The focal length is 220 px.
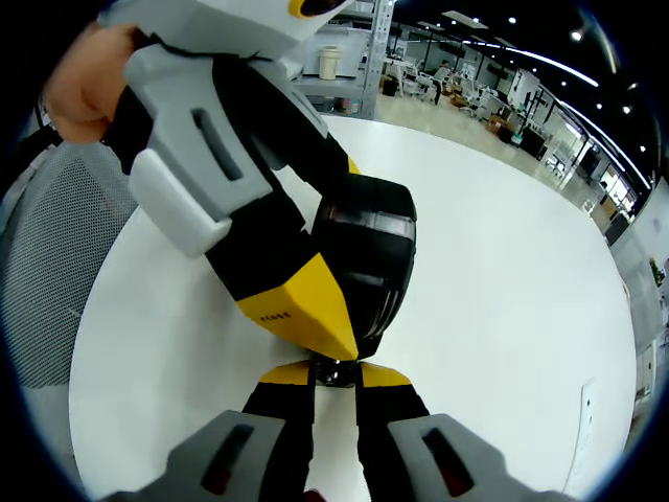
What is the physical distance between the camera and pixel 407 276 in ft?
0.275

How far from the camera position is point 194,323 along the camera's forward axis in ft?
0.429

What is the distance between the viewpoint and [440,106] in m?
3.329

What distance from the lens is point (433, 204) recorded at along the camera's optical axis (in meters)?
0.227

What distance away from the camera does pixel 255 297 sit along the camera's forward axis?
0.060 metres

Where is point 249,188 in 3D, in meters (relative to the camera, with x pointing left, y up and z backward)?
(0.024, 0.018, -0.053)

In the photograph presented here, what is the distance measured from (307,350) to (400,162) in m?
0.255

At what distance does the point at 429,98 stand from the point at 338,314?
4.933 metres

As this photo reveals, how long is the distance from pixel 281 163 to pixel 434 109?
4328mm

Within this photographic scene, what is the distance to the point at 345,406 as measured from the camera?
0.374 feet

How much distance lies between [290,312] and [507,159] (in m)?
3.796

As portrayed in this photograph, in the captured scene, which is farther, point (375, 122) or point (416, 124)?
point (416, 124)

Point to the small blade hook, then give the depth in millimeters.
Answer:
[338,370], 109 millimeters

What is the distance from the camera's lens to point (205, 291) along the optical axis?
0.479 feet

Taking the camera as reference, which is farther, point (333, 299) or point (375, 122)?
point (375, 122)

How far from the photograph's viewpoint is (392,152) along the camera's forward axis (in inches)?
11.24

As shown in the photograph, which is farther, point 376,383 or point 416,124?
point 416,124

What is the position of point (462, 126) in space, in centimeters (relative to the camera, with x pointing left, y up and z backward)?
(-207.4, 220.5, -281.9)
